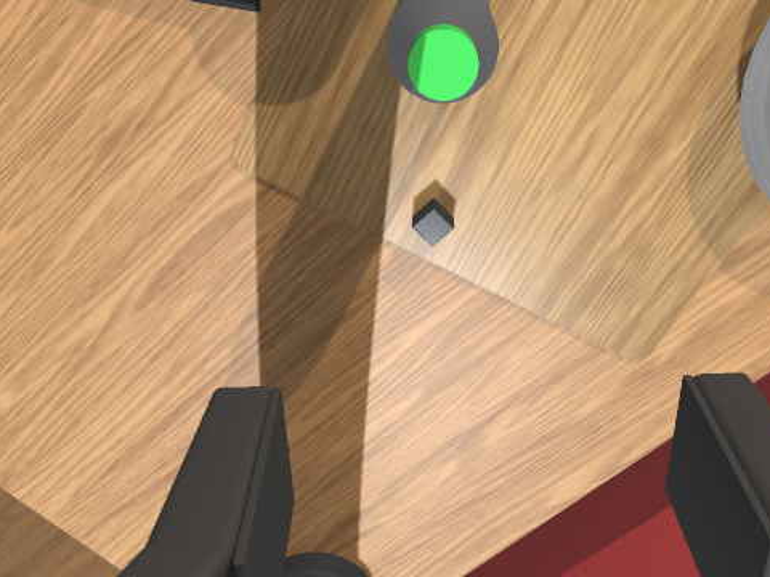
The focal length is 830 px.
Q1. From the tips of the fingers, how far forward along the approach axis is the cube? Report lengths in centimetres. Roughly is fine.
A1. 37 centimeters

Q2. From the jaws, how far left or right is the surface at (573, 104)? Report lengths in centimetres. Roughly is fine.
A2. right by 9 centimeters

Q3. How far off are the gripper fingertips from the bottle? Report lengths in centimetres. Roughly is fine.
A3. 26 centimeters

Q4. Relative to my gripper, is the surface at (597, 254) on the left or the right?
A4. right

Q5. How deep is the surface at (573, 104) relative to the fingertips, in the gripper's pointing direction? Report lengths in centimetres. Roughly is fine.
A5. 38 centimeters

Q6. What left-right shift would put the TCP in line with the surface at (578, 96)? Report lengths in centimetres. Roughly is fine.
A6. right by 9 centimeters

Q7. Measured only along the gripper's pointing direction, how far away from the fingertips is the surface at (597, 254)? Report lengths in centimetres. Roughly is fine.
A7. 38 centimeters

